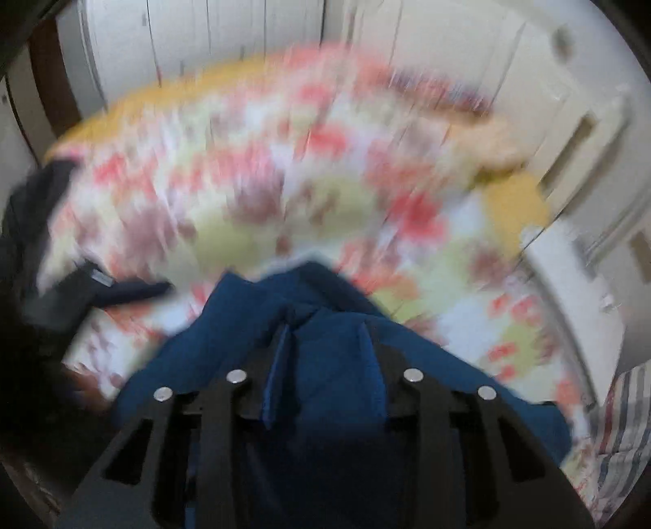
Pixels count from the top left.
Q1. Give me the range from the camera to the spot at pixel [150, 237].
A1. 0.19 m

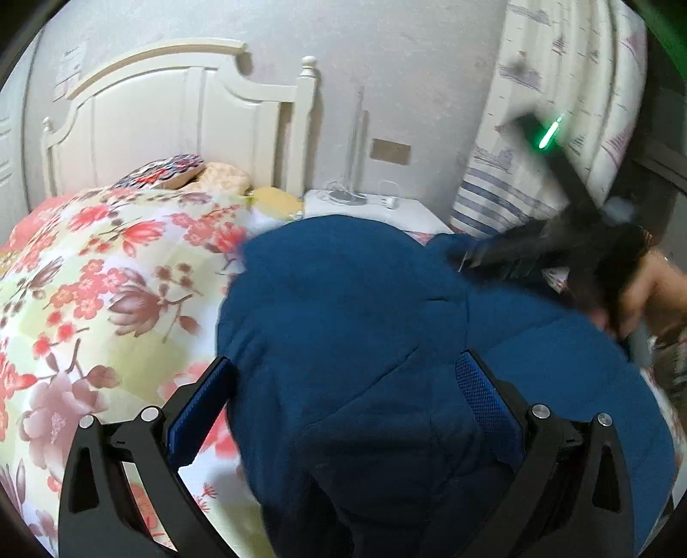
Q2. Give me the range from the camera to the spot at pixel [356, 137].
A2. 0.94 m

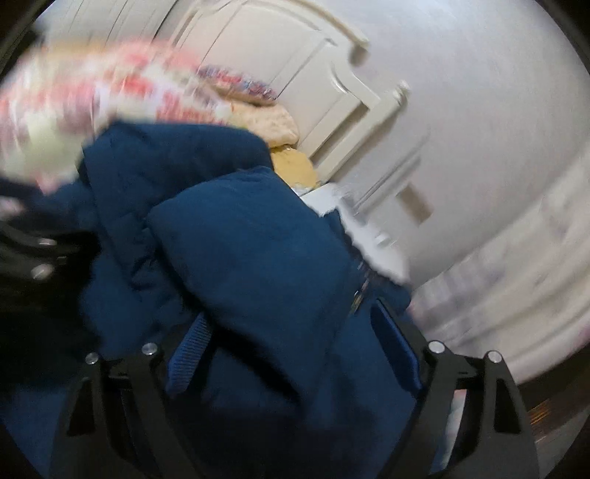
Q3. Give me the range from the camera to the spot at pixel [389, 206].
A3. 0.94 m

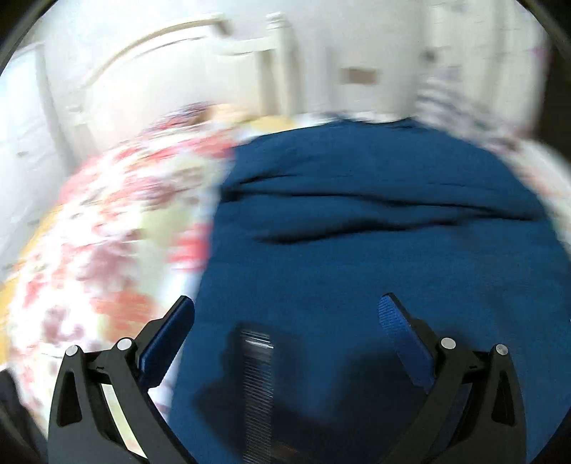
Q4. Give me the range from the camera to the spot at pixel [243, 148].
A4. 0.28 m

